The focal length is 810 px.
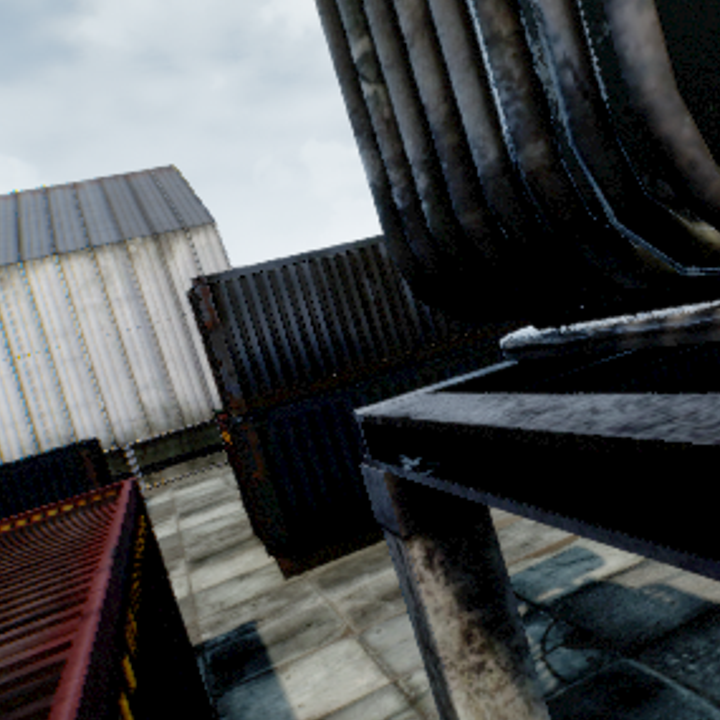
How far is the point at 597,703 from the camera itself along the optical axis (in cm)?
732

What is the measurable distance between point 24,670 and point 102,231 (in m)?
42.1

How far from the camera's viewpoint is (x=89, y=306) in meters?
41.2

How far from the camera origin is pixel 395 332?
18.7 metres

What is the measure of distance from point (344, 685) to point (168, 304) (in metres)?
33.7

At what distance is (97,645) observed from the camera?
3645mm

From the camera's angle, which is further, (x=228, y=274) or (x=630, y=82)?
(x=228, y=274)

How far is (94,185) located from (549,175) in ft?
175

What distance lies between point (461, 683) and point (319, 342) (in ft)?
51.8

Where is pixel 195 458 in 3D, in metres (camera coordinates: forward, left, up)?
(39.99, 7.07, -4.52)

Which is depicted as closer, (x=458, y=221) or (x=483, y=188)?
(x=483, y=188)

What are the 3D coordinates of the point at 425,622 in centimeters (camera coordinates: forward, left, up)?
(276, -24, -89)

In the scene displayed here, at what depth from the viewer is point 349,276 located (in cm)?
1855

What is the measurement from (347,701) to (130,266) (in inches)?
1384

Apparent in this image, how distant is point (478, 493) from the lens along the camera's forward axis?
6.01 ft

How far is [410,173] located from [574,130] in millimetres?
990

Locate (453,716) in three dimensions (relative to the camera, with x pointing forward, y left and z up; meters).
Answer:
(2.77, -0.34, -1.21)

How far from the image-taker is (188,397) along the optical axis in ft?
134

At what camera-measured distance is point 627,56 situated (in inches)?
46.2

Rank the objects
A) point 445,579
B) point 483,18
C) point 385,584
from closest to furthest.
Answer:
1. point 483,18
2. point 445,579
3. point 385,584

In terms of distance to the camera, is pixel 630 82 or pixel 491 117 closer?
pixel 630 82

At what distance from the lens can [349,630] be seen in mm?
11658

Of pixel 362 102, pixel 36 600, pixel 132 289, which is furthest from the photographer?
pixel 132 289
